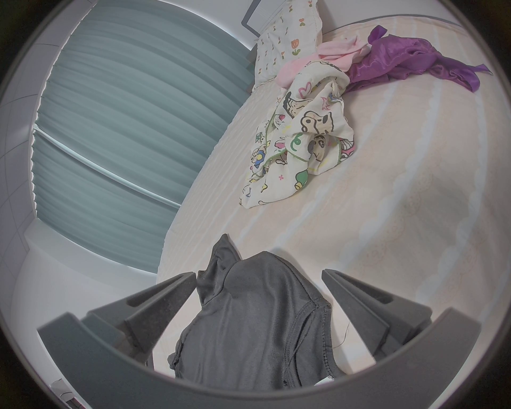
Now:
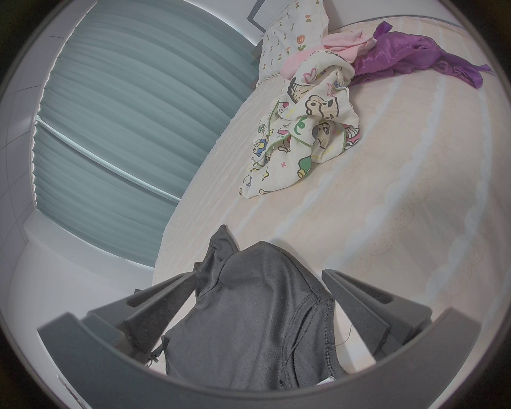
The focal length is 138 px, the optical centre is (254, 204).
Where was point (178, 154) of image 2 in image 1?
[177, 160]
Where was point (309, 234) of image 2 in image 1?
[307, 245]
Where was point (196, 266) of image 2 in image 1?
[200, 274]
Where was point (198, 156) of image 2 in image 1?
[196, 161]
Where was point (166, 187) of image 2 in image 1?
[166, 193]
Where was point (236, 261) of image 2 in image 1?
[239, 269]
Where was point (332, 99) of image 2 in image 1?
[327, 114]
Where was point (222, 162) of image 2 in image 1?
[221, 169]
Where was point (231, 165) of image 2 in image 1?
[230, 173]
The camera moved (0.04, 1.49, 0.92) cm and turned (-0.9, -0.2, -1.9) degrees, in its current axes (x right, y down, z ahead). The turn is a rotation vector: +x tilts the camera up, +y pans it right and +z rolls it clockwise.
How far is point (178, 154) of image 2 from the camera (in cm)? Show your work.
Same point in image 1: (177, 160)
Lens distortion: too large to triangulate
Estimated depth ≈ 124.3 cm
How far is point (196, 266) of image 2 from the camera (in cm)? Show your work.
Same point in image 1: (200, 274)
Lens distortion: too large to triangulate
Estimated depth ≈ 28.1 cm
